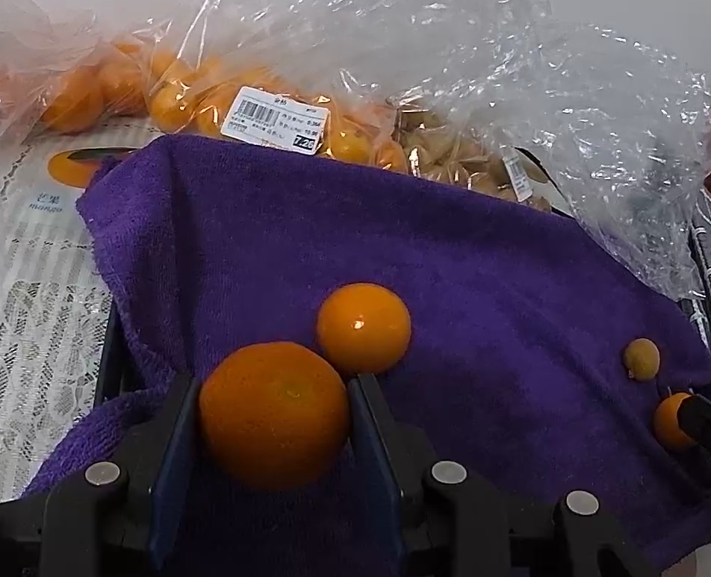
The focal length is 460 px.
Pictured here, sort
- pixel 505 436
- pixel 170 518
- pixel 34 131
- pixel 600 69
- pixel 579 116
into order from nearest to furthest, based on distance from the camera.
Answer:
pixel 170 518
pixel 505 436
pixel 34 131
pixel 600 69
pixel 579 116

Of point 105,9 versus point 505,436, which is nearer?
point 505,436

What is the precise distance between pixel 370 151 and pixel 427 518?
0.228m

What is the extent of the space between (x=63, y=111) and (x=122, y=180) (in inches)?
3.80

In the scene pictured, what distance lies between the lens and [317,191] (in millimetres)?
215

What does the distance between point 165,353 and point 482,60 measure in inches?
11.70

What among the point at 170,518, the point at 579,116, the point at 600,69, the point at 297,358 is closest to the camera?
the point at 170,518

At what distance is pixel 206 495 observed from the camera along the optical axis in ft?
0.397

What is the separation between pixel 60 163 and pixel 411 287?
19.4cm

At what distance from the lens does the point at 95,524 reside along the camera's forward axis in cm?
5.8

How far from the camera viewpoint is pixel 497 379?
0.202 metres

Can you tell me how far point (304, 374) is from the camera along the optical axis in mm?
111

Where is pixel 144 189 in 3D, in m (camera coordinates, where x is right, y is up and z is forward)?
(-0.078, 0.037, 0.156)

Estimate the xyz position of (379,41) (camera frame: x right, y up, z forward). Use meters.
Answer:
(0.023, 0.173, 0.291)

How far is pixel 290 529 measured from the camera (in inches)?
4.87

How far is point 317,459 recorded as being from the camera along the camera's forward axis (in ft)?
0.336

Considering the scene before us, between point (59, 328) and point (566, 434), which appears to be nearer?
point (59, 328)

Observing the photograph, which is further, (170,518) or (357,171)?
(357,171)

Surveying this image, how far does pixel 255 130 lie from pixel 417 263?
0.119m

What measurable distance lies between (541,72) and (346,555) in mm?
324

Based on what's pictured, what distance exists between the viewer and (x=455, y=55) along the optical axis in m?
0.304

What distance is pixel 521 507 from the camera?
77 mm

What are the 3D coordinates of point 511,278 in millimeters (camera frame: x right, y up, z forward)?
(93, 5, 262)
